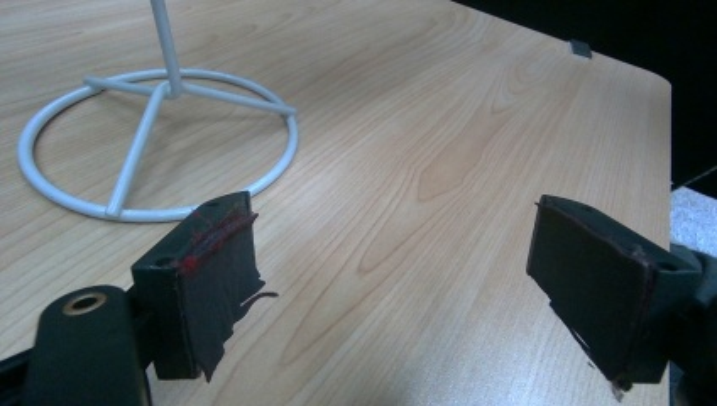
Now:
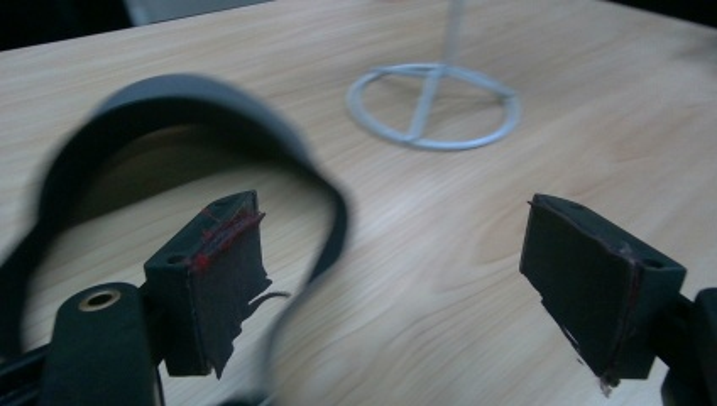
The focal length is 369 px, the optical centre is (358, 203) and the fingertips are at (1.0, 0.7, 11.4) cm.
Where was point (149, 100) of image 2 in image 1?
out of view
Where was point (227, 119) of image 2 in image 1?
out of view
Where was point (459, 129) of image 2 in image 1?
[211, 175]
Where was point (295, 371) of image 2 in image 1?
out of view
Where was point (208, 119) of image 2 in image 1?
out of view
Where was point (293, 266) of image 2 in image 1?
out of view
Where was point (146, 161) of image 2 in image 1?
out of view
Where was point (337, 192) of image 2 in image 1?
out of view
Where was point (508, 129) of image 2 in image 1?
[279, 170]
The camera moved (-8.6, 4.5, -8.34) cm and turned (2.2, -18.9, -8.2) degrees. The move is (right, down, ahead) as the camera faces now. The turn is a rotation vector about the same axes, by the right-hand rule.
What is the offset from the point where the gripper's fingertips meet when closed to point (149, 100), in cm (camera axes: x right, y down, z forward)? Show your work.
Match in image 1: out of view, so can't triangulate
Depth by eye ≈ 17.4 cm
Right of the camera ≈ -10.0 cm
Down from the camera ≈ -4.9 cm
From the fingertips = (right, down, depth) - fingertips = (-10.0, -4.9, 17.4) - (1.0, 0.7, 11.4) = (-11.0, -5.6, 6.0) cm
Would closing now pinch that exact spot? no
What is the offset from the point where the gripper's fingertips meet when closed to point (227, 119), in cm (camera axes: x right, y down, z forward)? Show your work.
Match in image 1: out of view, so can't triangulate
Depth by eye ≈ 20.1 cm
Right of the camera = (x - centre x) · depth / focal length = (227 - 358) · 20.1 / 369 = -7.1 cm
Down from the camera = (y - centre y) · depth / focal length = (119 - 203) · 20.1 / 369 = -4.6 cm
From the fingertips = (right, down, depth) - fingertips = (-7.1, -4.6, 20.1) - (1.0, 0.7, 11.4) = (-8.1, -5.3, 8.7) cm
Would closing now pinch that exact spot? no
